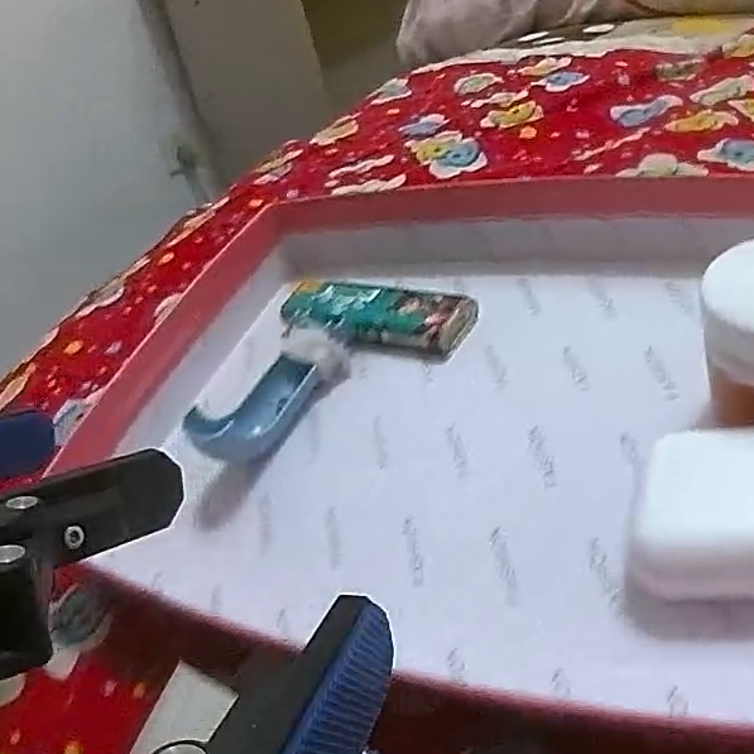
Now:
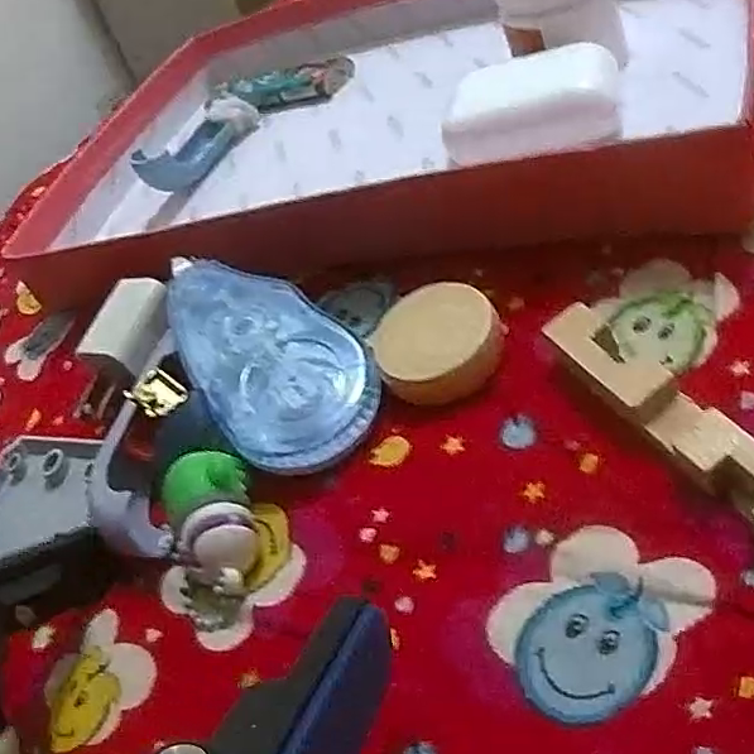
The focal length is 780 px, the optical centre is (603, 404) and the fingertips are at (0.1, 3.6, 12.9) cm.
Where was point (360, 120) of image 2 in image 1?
[489, 419]
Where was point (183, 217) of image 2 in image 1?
[252, 511]
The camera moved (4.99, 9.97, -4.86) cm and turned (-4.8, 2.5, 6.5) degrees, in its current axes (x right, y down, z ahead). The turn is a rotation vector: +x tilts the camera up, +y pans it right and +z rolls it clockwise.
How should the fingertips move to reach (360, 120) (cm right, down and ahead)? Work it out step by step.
Same point in image 1: (489, 419)
Lens distortion: too large to triangulate
Depth ≈ 27.6 cm
Right of the camera ≈ -9.4 cm
Down from the camera ≈ -10.9 cm
From the fingertips = (right, down, depth) − fingertips = (-9.4, -10.9, 27.6) − (0.1, 3.6, 12.9) = (-9.5, -14.5, 14.7) cm
Between the fingers? no
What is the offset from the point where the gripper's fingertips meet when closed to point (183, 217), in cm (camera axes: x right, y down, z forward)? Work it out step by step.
Same point in image 1: (252, 511)
Lens distortion: too large to triangulate
Depth ≈ 26.8 cm
Right of the camera ≈ -16.5 cm
Down from the camera ≈ -7.3 cm
From the fingertips = (right, down, depth) − fingertips = (-16.5, -7.3, 26.8) − (0.1, 3.6, 12.9) = (-16.6, -10.9, 13.9) cm
Between the fingers? no
